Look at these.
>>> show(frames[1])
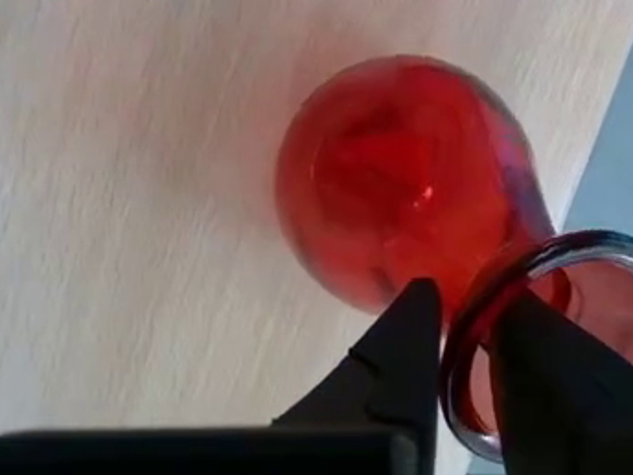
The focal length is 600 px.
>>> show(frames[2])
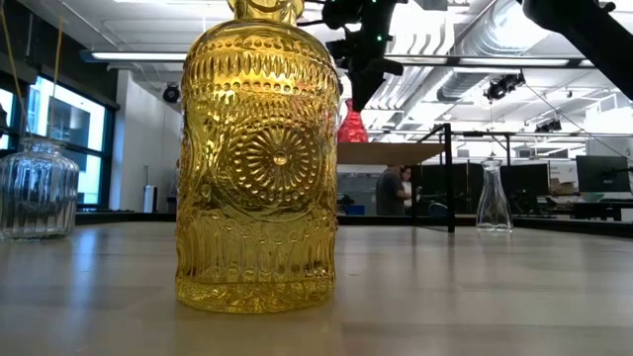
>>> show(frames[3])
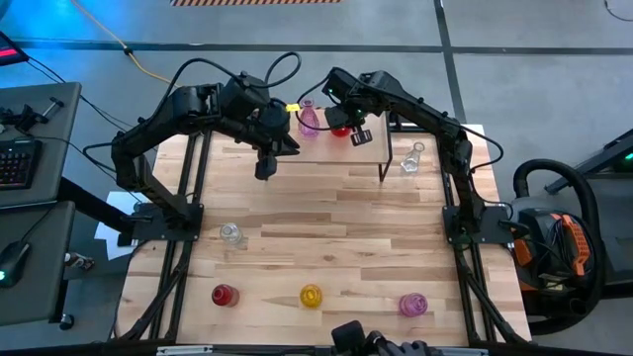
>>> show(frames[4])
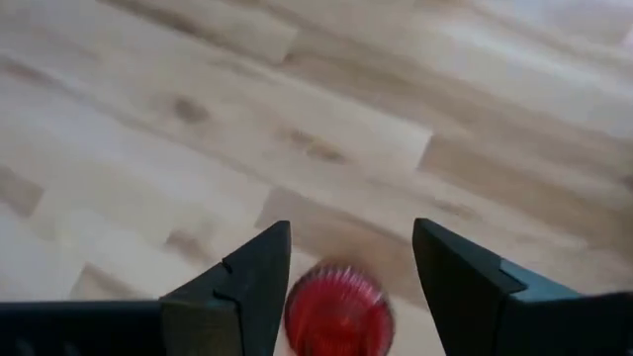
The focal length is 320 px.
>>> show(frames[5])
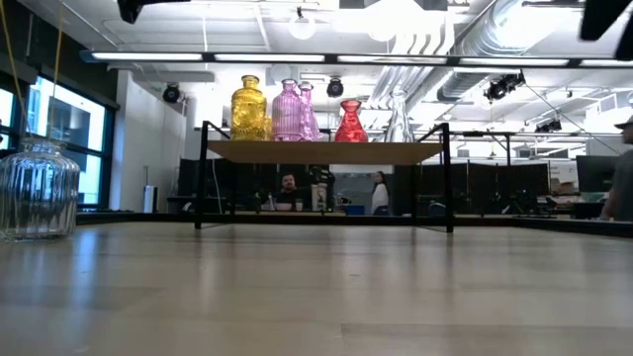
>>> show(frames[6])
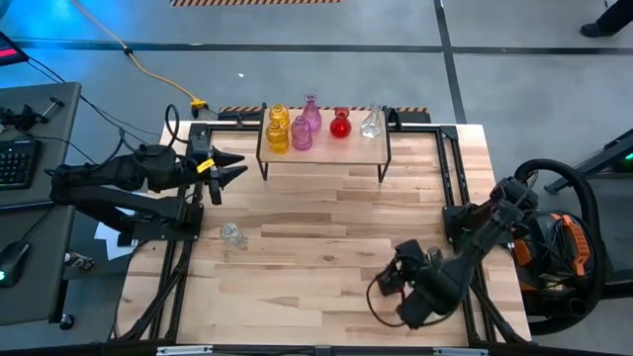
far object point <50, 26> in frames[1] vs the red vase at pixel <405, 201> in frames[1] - point <50, 26> in frames[1]
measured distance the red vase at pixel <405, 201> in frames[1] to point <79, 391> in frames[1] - 11.3 cm
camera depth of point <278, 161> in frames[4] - 27.4 cm
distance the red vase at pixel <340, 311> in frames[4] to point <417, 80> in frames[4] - 20.3 cm
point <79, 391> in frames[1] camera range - 18.2 cm
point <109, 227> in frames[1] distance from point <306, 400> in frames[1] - 11.7 cm
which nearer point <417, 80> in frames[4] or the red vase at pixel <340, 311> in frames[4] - the red vase at pixel <340, 311> in frames[4]
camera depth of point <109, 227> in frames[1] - 16.8 cm
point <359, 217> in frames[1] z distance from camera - 13.4 cm
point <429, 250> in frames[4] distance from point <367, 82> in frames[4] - 21.5 cm
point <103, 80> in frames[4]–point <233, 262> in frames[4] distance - 31.5 cm
